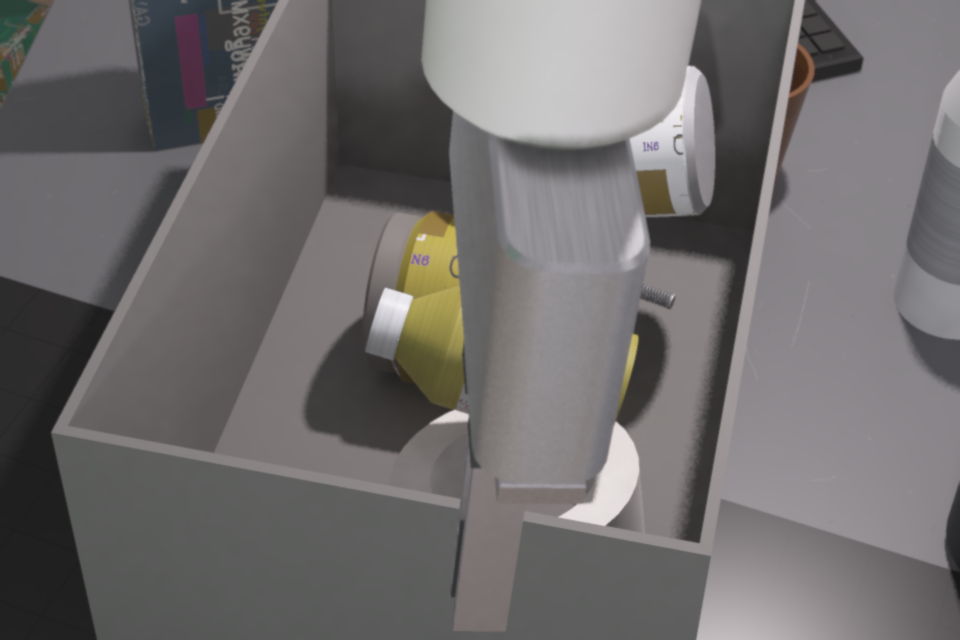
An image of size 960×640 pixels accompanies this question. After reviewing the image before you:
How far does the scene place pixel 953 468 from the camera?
36.67 inches

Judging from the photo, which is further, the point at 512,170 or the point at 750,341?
the point at 750,341

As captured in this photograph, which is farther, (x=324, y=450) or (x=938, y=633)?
(x=324, y=450)

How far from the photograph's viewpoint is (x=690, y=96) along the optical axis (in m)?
0.88

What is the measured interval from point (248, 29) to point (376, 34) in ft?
0.29

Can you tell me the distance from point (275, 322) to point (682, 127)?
0.26 m

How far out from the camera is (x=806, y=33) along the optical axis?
1172 millimetres

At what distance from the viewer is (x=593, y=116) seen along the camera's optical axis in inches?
13.43

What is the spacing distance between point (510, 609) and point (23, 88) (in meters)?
0.57

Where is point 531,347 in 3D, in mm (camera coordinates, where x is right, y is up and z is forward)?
(10, -5, 339)

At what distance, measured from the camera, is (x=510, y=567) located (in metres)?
0.46

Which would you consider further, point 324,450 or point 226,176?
point 324,450

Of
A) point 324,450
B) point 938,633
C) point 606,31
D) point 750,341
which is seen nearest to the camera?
point 606,31

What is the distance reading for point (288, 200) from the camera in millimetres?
986

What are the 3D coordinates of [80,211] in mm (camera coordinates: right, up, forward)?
(-233, 63, 1059)

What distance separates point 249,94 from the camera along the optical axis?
0.88m

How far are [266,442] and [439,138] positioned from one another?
0.23 meters

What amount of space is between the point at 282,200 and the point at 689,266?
23.4cm

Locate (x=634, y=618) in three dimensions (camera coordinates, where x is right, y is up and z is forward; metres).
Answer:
(0.060, -0.117, 0.711)

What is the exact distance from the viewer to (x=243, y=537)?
2.398 ft

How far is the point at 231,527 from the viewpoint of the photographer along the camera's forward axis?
0.73 meters

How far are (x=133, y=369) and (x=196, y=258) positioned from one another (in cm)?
8.1

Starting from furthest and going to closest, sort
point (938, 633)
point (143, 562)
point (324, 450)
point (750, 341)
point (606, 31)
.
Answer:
point (750, 341) > point (324, 450) > point (938, 633) > point (143, 562) > point (606, 31)
